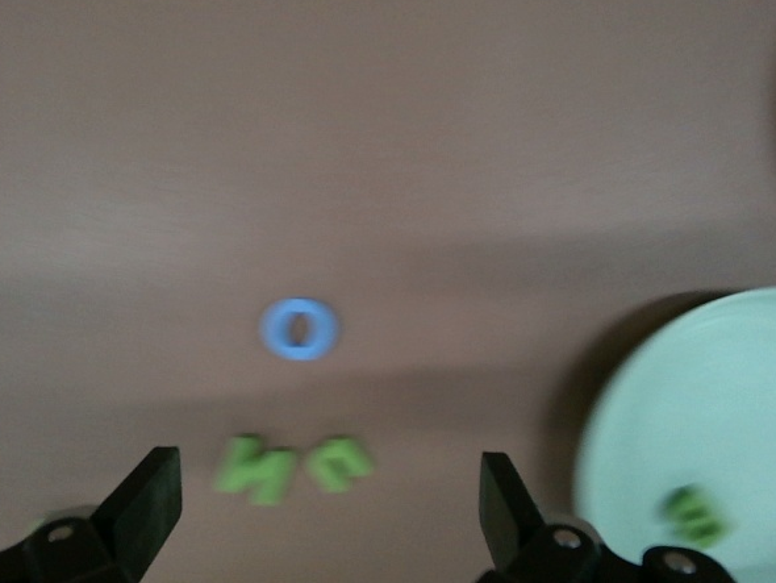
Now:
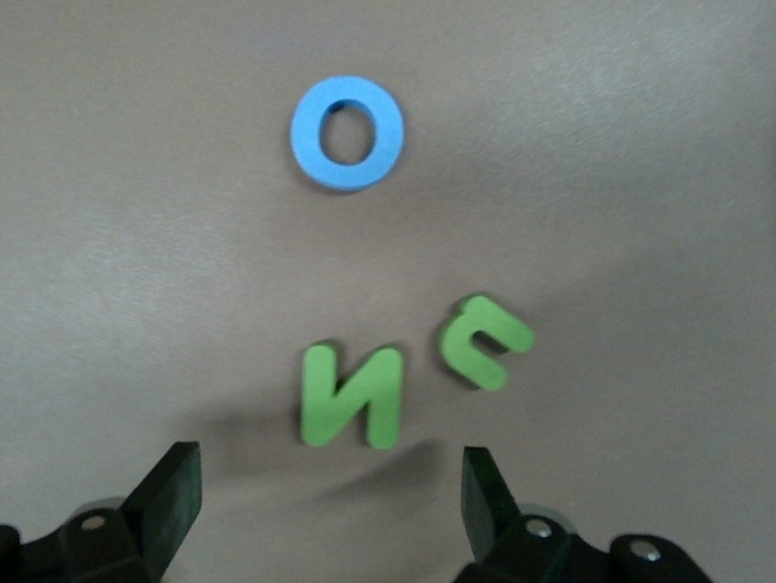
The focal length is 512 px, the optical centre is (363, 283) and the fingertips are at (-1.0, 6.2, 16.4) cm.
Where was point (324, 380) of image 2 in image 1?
[246, 456]
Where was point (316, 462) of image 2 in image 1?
[228, 502]
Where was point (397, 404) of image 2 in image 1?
[286, 483]
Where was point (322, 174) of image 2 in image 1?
[274, 347]
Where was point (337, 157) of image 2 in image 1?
[287, 340]
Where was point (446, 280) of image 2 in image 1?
[332, 422]
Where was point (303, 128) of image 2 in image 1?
[269, 319]
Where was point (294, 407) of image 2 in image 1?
[224, 464]
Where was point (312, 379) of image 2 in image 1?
[238, 453]
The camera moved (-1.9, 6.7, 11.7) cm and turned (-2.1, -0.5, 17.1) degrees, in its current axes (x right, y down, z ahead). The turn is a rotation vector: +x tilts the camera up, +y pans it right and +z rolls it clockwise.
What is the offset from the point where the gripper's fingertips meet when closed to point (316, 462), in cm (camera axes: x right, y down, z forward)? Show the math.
Match in image 1: (228, 502)
Lens distortion: small
With the camera's turn undone = (228, 502) rotated by (2.1, 0.5, -17.1) degrees = (301, 509)
Shift in y = 509 - 462 = 47 px
Pixels from centre = 509 - 283 = 226 px
Depth = (focal length × move down - pixels from centre × move ahead) / shift = (512 × 6.7 - 226 × 11.7) / 47 = (3430.4 - 2644.2) / 47 = 786.2 / 47 = 16.7 cm
Right of the camera = (x - centre x) × depth / focal length = (316 - 363) × 16.7 / 512 = -1.5 cm
Down from the camera = (y - centre y) × depth / focal length = (462 - 283) × 16.7 / 512 = 5.8 cm
Offset = (right, down, depth) - fingertips = (-1.5, 5.8, 16.7) - (-1.0, 6.2, 16.4) = (-0.5, -0.4, 0.3) cm
Would closing now pinch that exact spot? yes
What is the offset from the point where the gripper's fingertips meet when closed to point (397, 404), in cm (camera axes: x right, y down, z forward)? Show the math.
Match in image 1: (286, 483)
Lens distortion: small
With the camera's turn undone = (286, 483) rotated by (2.1, 0.5, -17.1) degrees = (350, 475)
Shift in y = 475 - 404 = 71 px
Pixels from centre = 475 - 283 = 192 px
Depth = (focal length × move down - pixels from centre × move ahead) / shift = (512 × 6.7 - 192 × 11.7) / 71 = (3430.4 - 2246.4) / 71 = 1184 / 71 = 16.7 cm
Right of the camera = (x - centre x) × depth / focal length = (397 - 363) × 16.7 / 512 = 1.1 cm
Down from the camera = (y - centre y) × depth / focal length = (404 - 283) × 16.7 / 512 = 3.9 cm
Offset = (right, down, depth) - fingertips = (1.1, 3.9, 16.7) - (-1.0, 6.2, 16.4) = (2.1, -2.3, 0.3) cm
Would closing now pinch that exact spot? no
